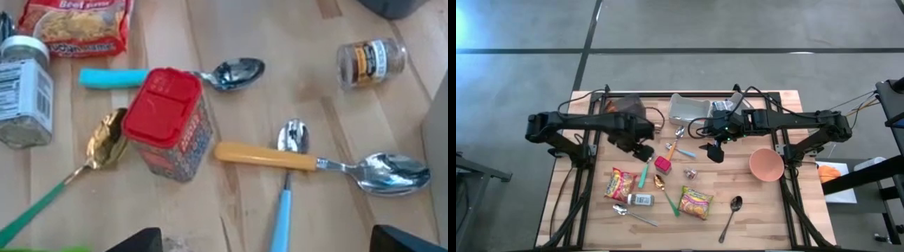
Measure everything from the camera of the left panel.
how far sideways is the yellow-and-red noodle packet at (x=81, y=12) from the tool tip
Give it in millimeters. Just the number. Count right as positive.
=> -180
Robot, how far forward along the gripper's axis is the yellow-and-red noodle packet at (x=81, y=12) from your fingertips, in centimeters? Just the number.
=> 34.9
